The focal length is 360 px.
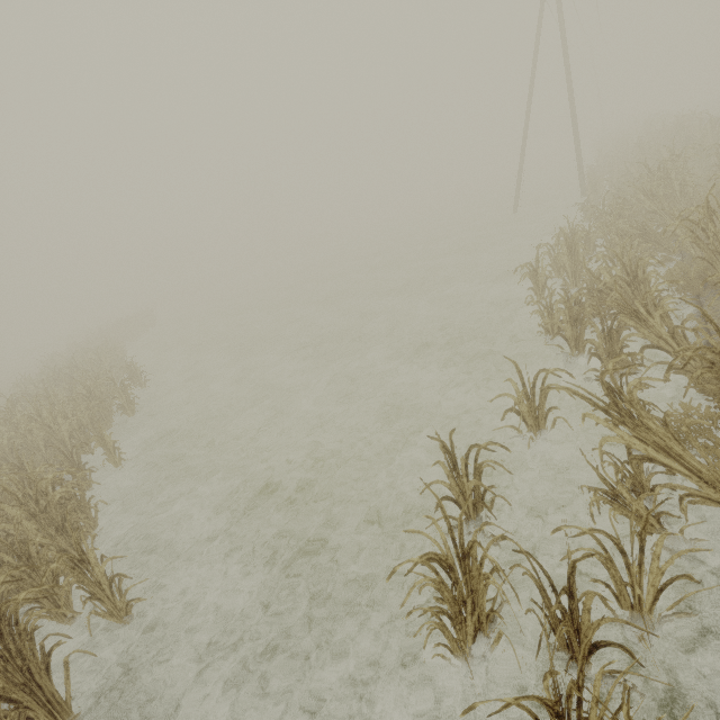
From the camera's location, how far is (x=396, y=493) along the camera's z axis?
5.64 metres

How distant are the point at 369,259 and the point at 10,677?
93.7 ft

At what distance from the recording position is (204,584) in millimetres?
5055

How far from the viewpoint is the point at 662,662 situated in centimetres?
296

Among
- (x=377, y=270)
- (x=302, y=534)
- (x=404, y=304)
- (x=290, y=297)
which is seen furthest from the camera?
(x=290, y=297)

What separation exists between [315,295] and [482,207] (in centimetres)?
2259

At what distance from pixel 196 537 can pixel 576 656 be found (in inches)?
219

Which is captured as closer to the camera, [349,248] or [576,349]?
[576,349]

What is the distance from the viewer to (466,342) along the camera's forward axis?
964 centimetres

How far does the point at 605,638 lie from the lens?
3217 millimetres

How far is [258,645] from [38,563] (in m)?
3.16

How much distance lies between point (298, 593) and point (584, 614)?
3.31 meters

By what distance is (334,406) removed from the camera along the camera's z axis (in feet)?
29.3

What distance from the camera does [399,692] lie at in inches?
130

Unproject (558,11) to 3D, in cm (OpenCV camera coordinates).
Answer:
(940, -1649, 1705)

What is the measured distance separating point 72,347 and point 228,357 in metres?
18.6

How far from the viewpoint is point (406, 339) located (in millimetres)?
11344

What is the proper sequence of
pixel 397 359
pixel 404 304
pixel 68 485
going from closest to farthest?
pixel 68 485
pixel 397 359
pixel 404 304

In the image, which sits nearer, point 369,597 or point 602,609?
point 602,609

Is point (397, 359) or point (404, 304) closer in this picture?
point (397, 359)

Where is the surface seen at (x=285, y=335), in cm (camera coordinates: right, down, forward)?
(-355, -115, 1708)

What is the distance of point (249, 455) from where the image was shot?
8.07m

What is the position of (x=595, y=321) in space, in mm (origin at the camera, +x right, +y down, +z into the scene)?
(4762, -784, 7273)
